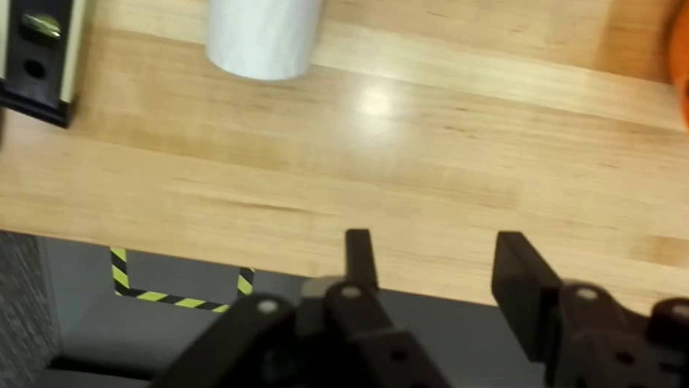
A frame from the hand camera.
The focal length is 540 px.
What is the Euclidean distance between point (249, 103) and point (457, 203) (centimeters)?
Straight line: 15.2 centimeters.

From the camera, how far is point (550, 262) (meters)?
0.397 meters or so.

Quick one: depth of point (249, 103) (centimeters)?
Depth: 32.6 centimeters.

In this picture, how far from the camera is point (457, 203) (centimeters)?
Approximately 36.6 centimeters.

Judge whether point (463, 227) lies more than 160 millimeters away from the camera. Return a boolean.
true

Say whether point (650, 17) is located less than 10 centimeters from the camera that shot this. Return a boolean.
false

